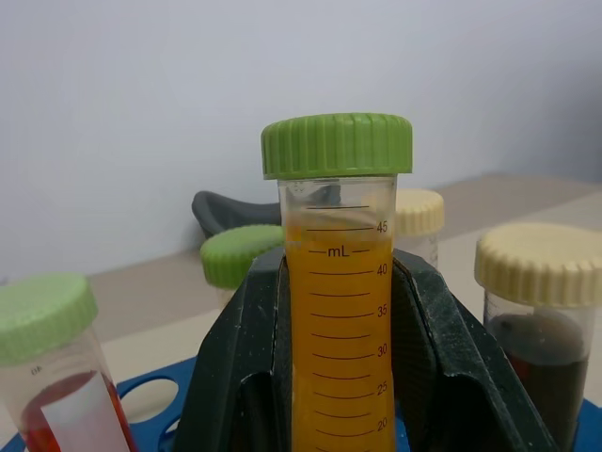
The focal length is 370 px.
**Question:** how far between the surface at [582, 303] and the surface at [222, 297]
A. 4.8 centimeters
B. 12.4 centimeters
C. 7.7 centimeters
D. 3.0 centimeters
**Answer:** B.

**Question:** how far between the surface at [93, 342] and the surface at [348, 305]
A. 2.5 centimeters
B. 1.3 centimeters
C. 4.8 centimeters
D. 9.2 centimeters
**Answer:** D.

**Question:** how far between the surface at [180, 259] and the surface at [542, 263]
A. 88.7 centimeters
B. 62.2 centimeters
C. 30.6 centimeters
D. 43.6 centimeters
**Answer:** D.

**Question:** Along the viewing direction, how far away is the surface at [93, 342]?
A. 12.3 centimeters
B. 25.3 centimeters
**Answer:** A.

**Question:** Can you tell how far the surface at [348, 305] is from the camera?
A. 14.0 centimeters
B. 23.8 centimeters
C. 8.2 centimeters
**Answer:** C.

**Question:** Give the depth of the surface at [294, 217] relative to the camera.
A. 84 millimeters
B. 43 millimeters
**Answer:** A.

